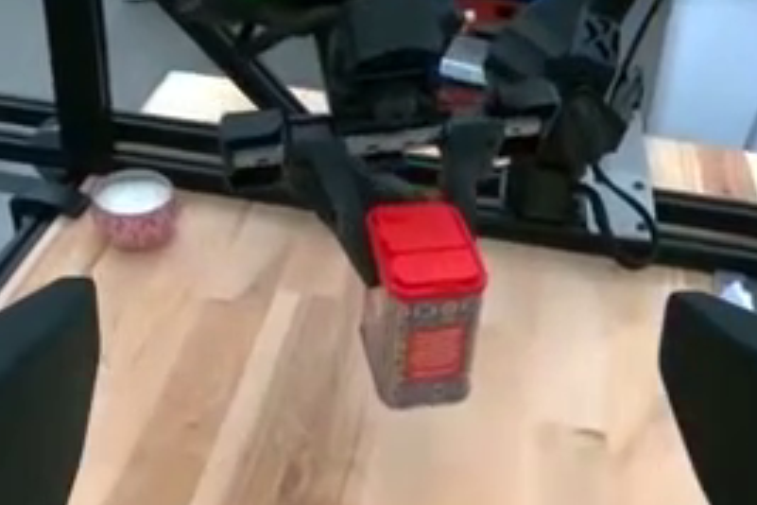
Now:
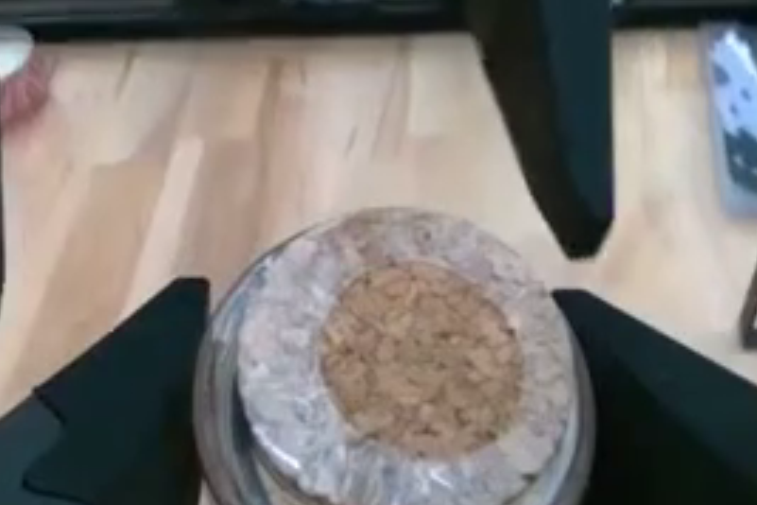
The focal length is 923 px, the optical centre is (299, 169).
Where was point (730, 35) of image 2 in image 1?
[736, 283]
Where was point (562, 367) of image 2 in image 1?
moved
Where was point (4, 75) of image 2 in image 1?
[146, 210]
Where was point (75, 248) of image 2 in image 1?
[188, 363]
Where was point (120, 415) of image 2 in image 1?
on the gripper
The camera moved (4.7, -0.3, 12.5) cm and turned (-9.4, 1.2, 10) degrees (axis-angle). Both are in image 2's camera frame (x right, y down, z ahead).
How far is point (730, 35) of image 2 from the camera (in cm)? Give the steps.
In image 1: (736, 283)
Lens distortion: small
Without the rotation = (736, 283) rotated by (9.4, -1.2, -10) degrees = (712, 56)
Shift in y = 56 - 35 = 21 px
Pixels from centre = 56 - 169 = -113 px
Depth = (focal length · move down - pixels from centre · move ahead) / shift = (923 · (-0.3) - (-113) · 12.5) / 21 = (-276.9 - (-1412.5)) / 21 = 1135.6 / 21 = 54.1 cm
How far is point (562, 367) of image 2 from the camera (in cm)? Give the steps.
In image 1: it moved, so can't triangulate
Estimated depth ≈ 8.1 cm
